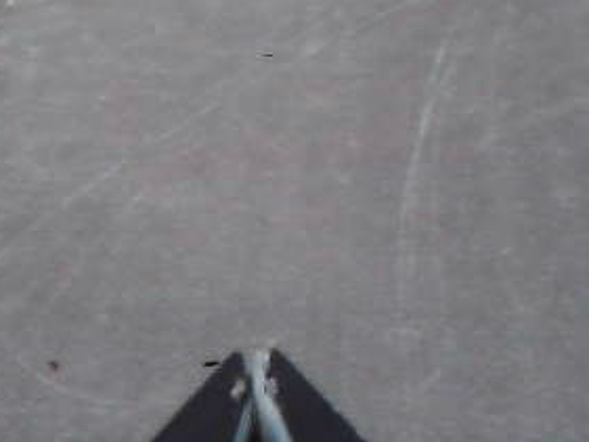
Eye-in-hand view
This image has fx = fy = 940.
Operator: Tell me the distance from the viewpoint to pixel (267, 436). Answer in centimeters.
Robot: 11.0cm
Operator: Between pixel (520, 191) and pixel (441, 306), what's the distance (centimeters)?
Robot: 8.2cm
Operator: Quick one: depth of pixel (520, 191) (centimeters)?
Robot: 38.8cm
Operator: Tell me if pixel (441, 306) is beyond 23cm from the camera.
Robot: yes
